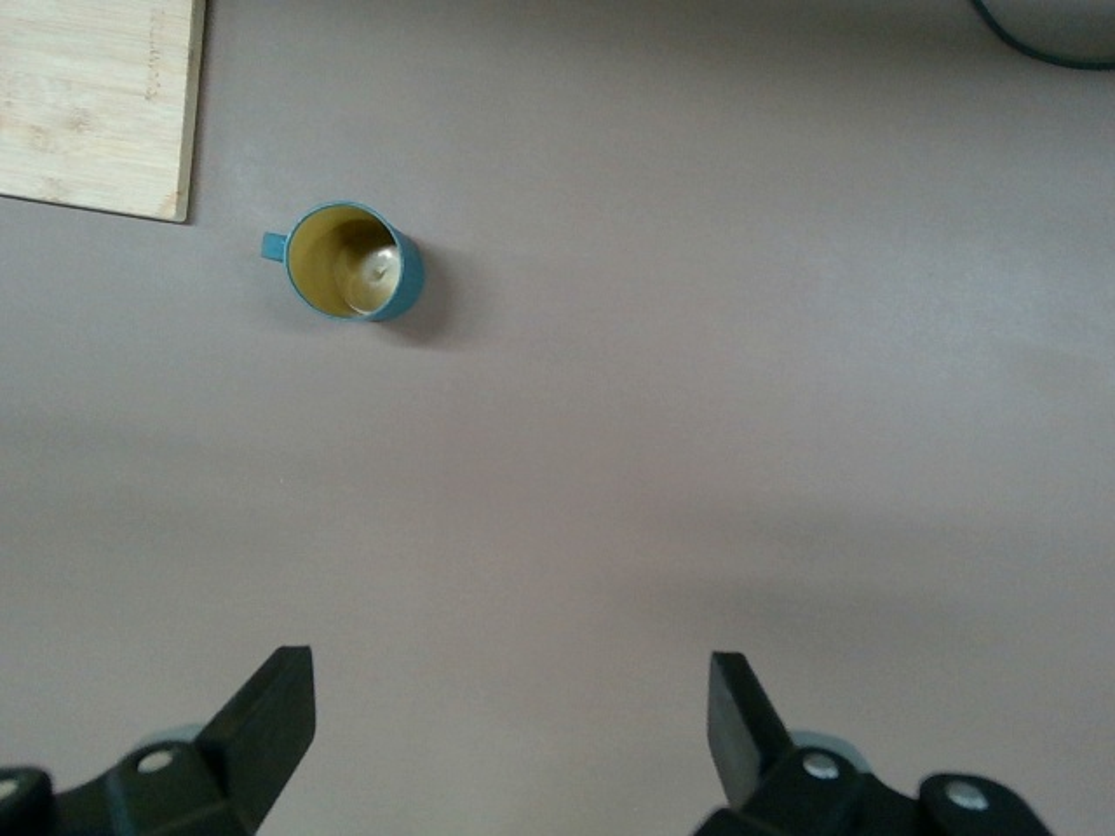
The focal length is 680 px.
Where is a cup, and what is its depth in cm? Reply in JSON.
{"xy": [354, 269], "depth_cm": 55.8}
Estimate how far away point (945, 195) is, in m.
0.55
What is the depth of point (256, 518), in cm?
58.5
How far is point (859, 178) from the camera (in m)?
0.55
